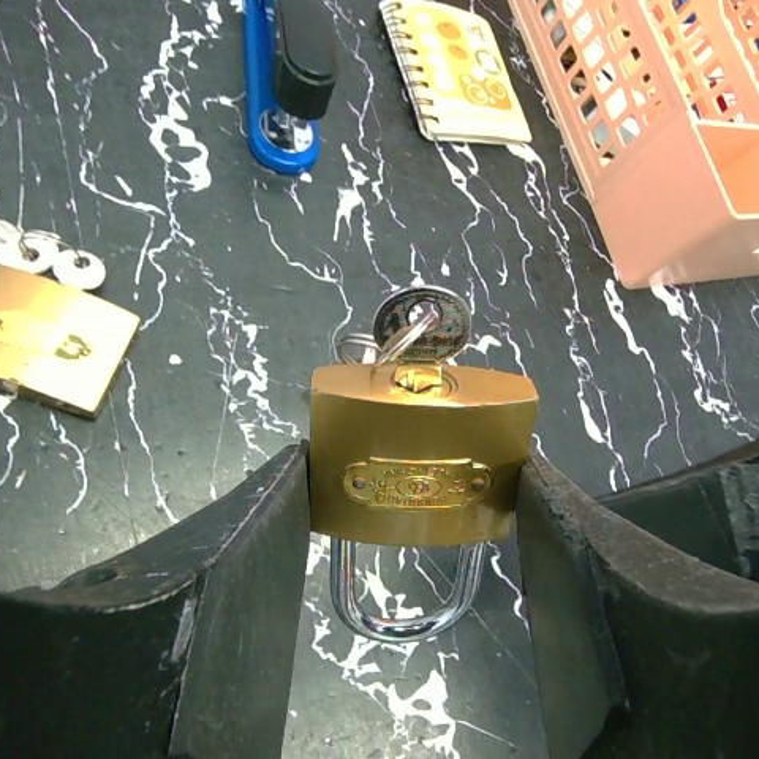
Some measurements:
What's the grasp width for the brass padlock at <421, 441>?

4.6 centimetres

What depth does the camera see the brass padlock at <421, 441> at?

Close to 12.7 centimetres.

